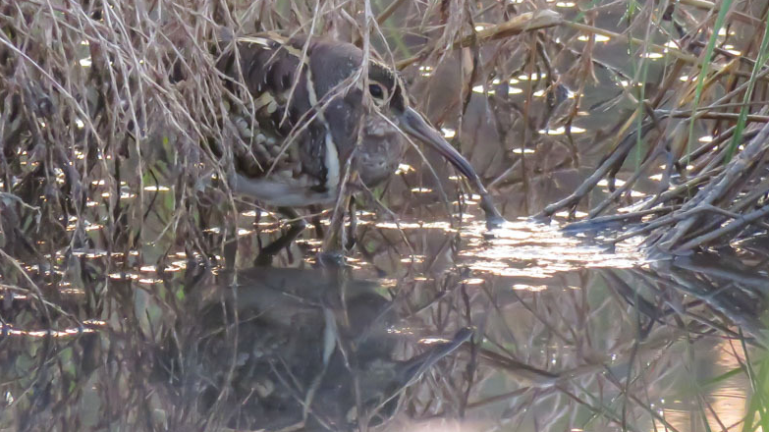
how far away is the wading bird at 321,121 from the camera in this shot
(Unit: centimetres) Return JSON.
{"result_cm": 66.4}
